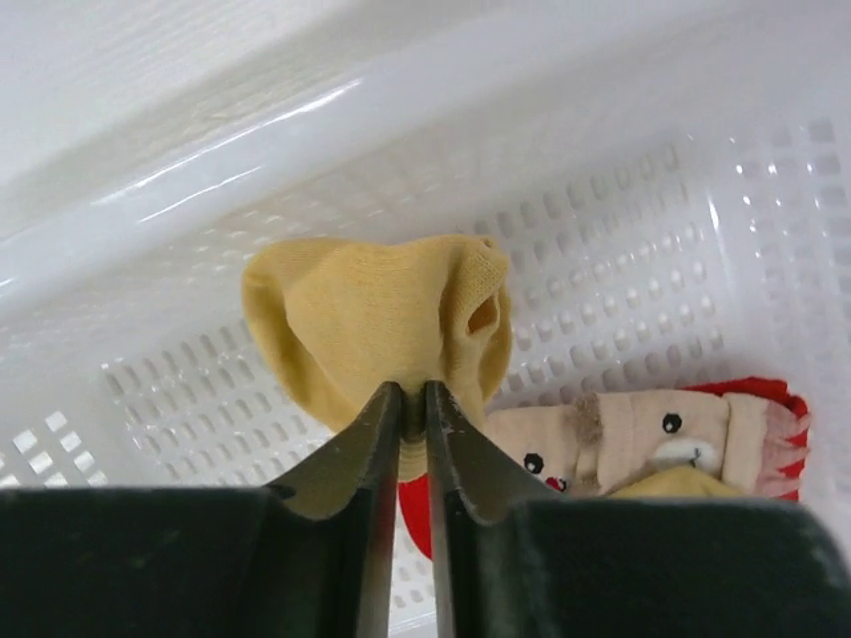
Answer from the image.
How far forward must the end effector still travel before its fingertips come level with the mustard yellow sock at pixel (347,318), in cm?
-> 0.9 centimetres
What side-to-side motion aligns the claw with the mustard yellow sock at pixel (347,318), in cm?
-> 1.7 centimetres to the left
